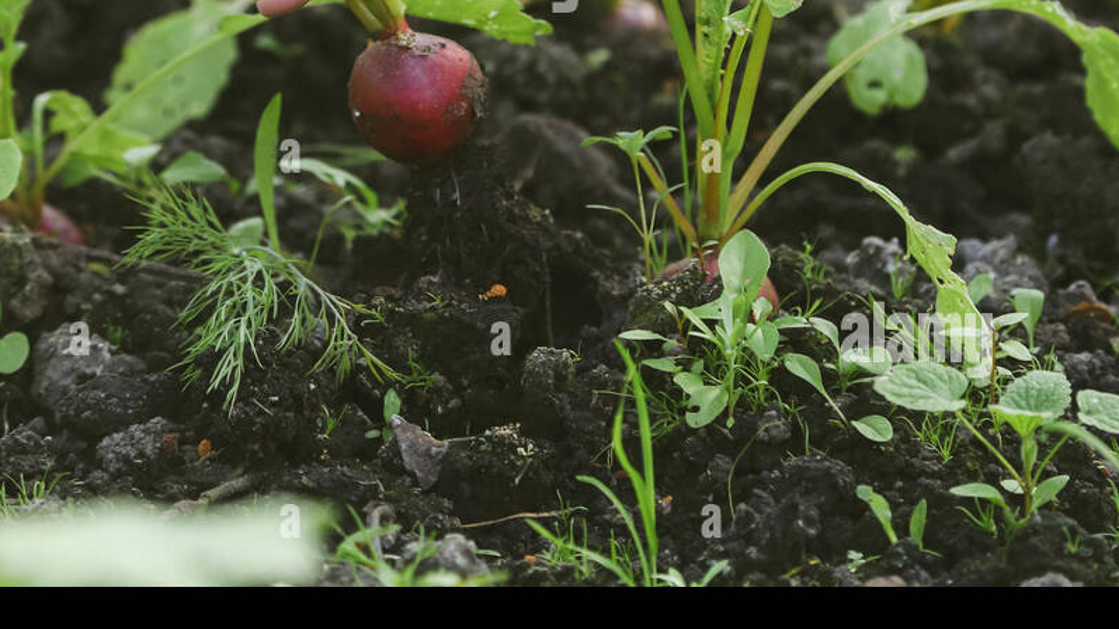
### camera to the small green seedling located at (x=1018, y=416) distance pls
Around 51.9 cm

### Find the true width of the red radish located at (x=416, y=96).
Around 3.5 cm

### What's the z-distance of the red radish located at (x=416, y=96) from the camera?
Around 59.2 cm

